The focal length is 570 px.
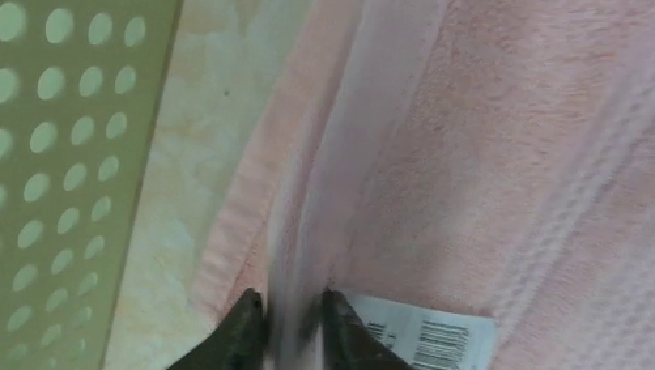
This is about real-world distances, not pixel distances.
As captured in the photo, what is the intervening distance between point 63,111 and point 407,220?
3.99 inches

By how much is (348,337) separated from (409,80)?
78 mm

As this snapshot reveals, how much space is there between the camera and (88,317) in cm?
20.4

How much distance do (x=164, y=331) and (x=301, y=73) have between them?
0.12 meters

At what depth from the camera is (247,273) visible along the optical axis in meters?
0.20

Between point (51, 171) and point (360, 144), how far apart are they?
0.09 m

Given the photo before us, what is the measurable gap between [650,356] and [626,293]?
0.02m

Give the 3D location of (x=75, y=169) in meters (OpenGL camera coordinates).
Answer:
(-0.076, 0.005, -0.166)

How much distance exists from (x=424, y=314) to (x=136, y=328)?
4.77 inches

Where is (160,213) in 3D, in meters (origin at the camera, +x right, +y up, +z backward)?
(-0.063, -0.011, -0.209)

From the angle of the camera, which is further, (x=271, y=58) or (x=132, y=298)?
(x=132, y=298)

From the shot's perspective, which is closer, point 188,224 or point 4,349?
point 4,349

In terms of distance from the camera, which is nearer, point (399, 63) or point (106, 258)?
point (399, 63)

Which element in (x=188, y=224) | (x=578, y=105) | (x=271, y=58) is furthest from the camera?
(x=188, y=224)

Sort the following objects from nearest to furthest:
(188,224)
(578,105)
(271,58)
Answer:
(578,105) < (271,58) < (188,224)

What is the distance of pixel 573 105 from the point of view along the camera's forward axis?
0.498 feet

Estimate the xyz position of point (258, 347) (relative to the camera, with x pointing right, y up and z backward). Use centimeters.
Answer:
(-1.3, -3.0, -10.1)

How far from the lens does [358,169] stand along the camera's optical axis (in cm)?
16.3

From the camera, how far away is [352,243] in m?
0.17

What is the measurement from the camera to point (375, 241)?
16.9cm

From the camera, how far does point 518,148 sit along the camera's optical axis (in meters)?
0.16

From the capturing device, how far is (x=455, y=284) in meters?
0.17

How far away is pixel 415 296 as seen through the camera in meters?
0.17
